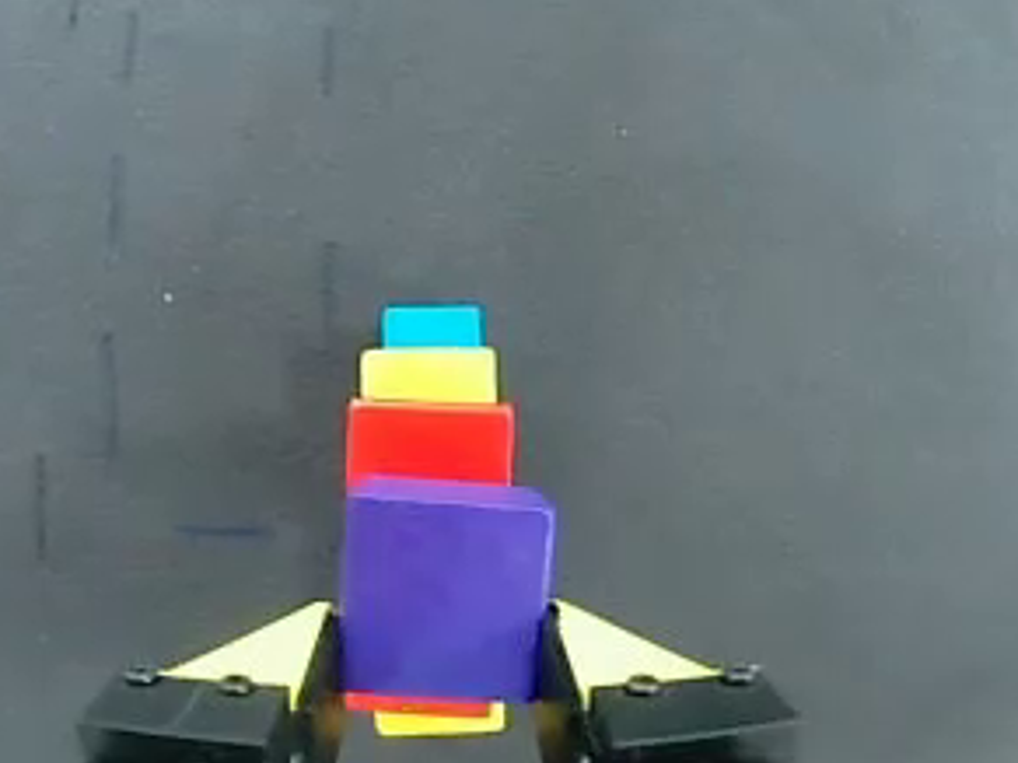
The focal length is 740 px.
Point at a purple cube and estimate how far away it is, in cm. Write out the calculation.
Pixel: (446, 561)
Edges: (341, 583), (546, 597)
Apparent span = sqrt((546 - 341)**2 + (597 - 583)**2) = 205 px
Actual span ~ 3.2 cm
Distance = focal length * actual span / apparent span = 740 * 3.2 / 205 = 11.6 cm
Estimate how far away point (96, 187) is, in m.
0.265
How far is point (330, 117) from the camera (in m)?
0.268
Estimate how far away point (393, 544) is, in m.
0.109
